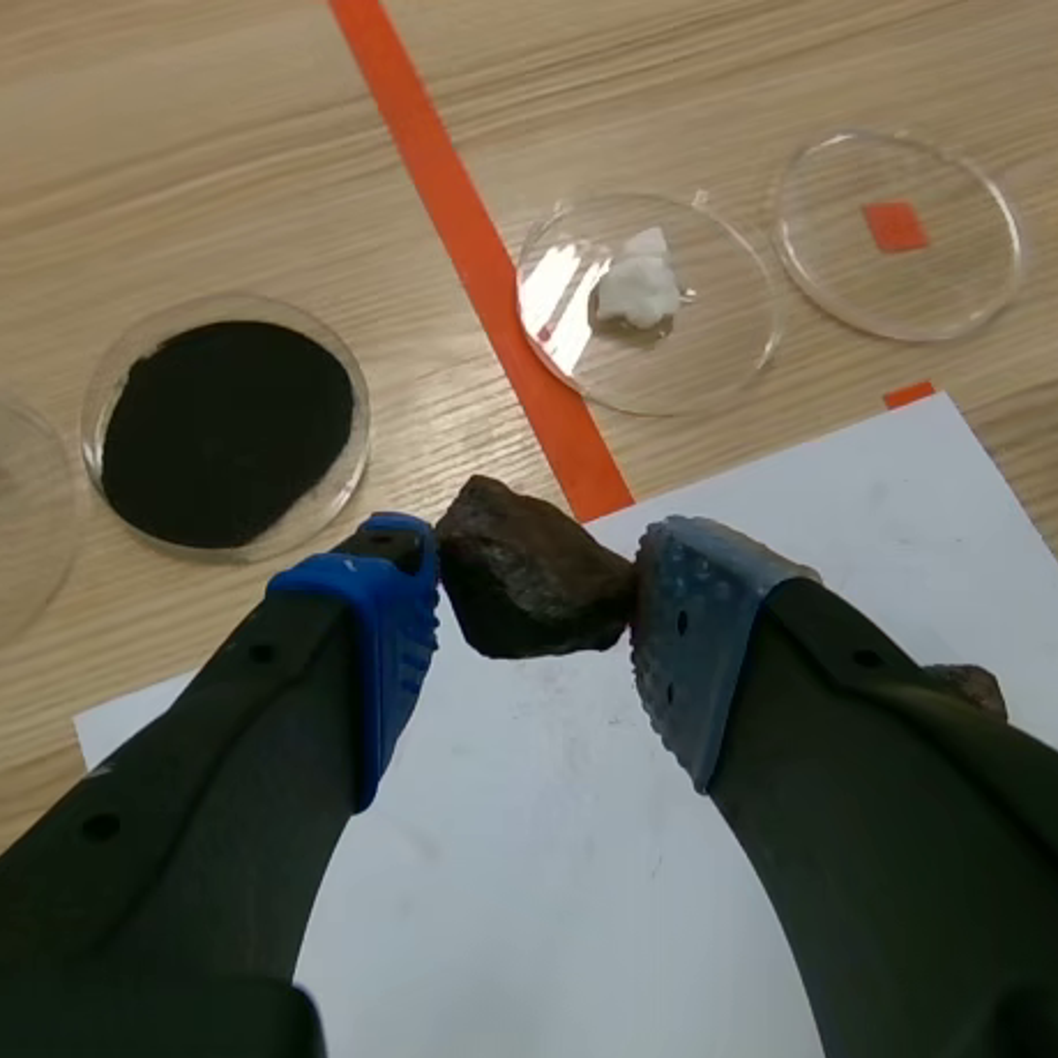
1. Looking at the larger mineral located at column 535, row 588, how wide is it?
Somewhere near 3.4 centimetres.
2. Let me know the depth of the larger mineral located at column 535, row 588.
Somewhere near 14.1 centimetres.
